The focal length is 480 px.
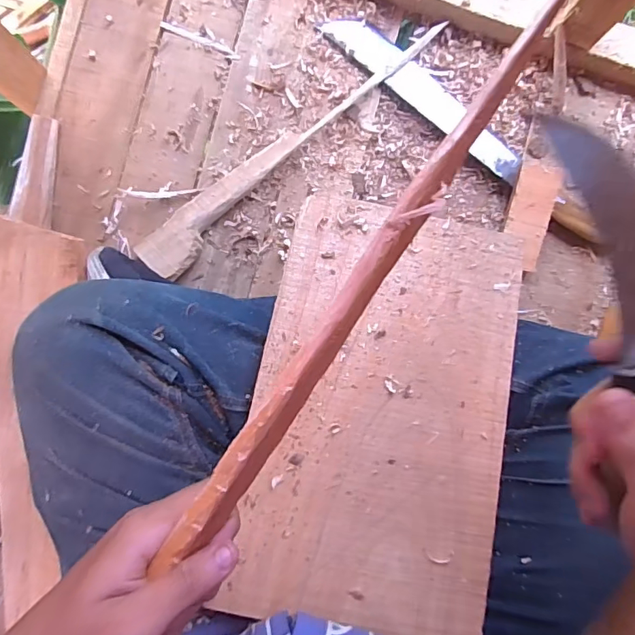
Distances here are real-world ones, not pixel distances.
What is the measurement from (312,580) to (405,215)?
28.2 centimetres

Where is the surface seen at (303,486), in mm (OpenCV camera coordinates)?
(-10, 126, 367)

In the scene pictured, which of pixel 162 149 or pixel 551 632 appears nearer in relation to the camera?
pixel 551 632

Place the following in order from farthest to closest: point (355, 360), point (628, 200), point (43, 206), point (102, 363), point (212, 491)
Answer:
point (43, 206) > point (355, 360) > point (102, 363) > point (212, 491) > point (628, 200)

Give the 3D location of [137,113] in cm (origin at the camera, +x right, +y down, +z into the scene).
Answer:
(-20.7, -23.5, 55.3)

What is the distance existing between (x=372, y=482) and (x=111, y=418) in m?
0.196

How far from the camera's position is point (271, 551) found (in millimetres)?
357

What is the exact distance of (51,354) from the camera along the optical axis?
338 millimetres

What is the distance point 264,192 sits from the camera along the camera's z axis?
56.3 cm

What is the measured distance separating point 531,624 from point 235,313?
352 mm

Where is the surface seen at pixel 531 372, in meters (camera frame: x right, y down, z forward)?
(0.177, 0.045, 0.394)

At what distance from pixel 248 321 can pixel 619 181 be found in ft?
1.009

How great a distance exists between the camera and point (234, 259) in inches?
22.18

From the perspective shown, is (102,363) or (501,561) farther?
(501,561)

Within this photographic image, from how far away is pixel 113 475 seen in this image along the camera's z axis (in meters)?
0.358

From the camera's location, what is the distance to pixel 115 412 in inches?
13.60

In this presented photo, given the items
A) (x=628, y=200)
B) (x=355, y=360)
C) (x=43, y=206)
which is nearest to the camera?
(x=628, y=200)

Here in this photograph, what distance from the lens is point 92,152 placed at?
549mm

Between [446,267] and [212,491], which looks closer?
[212,491]

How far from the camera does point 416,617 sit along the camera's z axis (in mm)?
358

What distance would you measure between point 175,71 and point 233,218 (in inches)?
7.15

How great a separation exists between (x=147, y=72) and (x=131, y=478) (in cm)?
44.6

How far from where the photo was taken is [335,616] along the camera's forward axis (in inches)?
13.98
